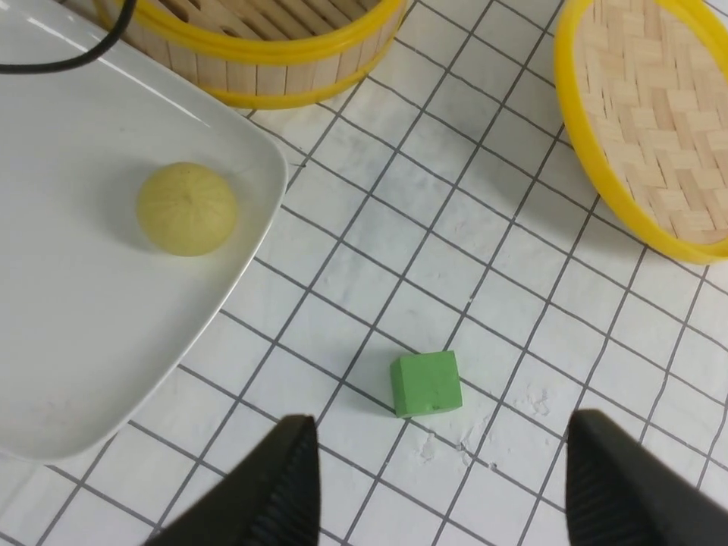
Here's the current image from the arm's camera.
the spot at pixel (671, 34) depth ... 52.7 cm
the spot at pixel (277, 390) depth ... 42.4 cm
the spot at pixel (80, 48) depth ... 46.4 cm
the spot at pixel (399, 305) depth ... 45.4 cm
